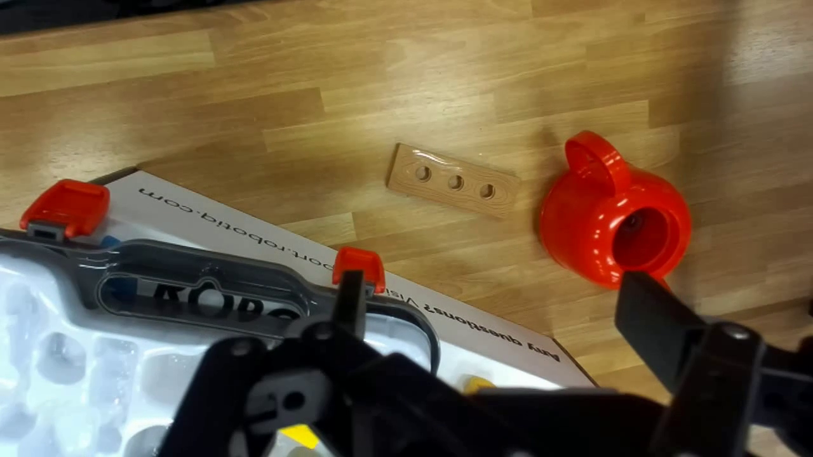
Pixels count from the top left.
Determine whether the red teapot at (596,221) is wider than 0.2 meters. no
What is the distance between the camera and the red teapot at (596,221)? Maybe 366 millimeters.
